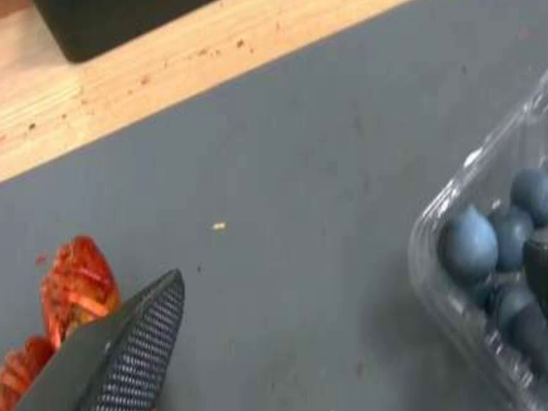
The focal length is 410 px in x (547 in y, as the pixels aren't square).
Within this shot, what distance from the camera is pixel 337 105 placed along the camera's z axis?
25.0cm

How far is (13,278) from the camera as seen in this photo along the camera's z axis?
0.24m

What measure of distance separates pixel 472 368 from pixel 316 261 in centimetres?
7.8

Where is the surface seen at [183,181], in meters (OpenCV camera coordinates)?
(-0.052, -0.010, 0.246)

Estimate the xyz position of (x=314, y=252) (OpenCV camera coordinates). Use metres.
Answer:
(0.020, 0.017, 0.199)

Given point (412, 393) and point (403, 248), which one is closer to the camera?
point (412, 393)

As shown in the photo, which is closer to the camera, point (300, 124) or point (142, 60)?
point (300, 124)

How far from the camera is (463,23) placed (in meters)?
0.26

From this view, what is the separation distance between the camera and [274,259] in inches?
7.98

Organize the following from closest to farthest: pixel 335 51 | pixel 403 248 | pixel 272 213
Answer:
pixel 403 248 → pixel 272 213 → pixel 335 51

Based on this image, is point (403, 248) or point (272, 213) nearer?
point (403, 248)

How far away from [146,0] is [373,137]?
0.20 metres

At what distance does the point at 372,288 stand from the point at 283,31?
0.588ft

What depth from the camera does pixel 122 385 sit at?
0.293 ft

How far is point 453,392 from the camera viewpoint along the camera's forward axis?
14.9 cm

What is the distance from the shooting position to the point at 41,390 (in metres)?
0.08

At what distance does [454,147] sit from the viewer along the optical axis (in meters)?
0.21

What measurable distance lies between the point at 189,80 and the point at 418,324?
0.21 metres

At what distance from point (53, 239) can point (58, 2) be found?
5.50 inches

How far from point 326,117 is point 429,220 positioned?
86mm

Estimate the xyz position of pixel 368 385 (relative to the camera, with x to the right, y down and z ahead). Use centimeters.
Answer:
(3.8, 5.5, 15.9)

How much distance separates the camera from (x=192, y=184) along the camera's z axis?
0.800 feet

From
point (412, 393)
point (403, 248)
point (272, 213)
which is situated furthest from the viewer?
point (272, 213)
